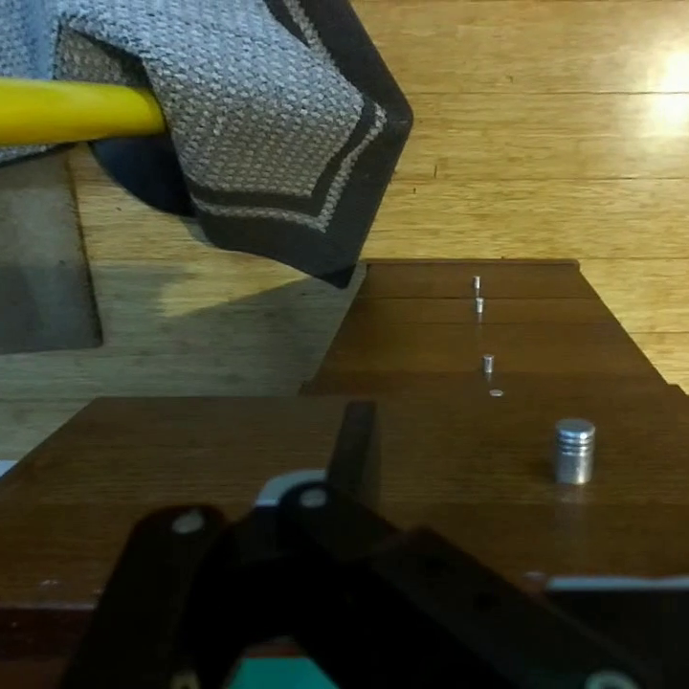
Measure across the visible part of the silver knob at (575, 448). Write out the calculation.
Real size ≈ 1.9 cm
Endpoints: (574, 485), (576, 419)
Apparent size = √((576 - 574)² + (485 - 419)²) = 66 px
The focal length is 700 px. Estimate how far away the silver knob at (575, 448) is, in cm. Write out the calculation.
Distance = focal length × real size / apparent size = 700 × 1.9 / 66 = 20.2 cm
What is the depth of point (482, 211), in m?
1.182
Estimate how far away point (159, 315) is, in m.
1.243
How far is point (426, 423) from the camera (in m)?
0.235
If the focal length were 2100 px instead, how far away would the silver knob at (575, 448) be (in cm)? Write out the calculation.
Distance = focal length × real size / apparent size = 2100 × 1.9 / 66 = 60.5 cm
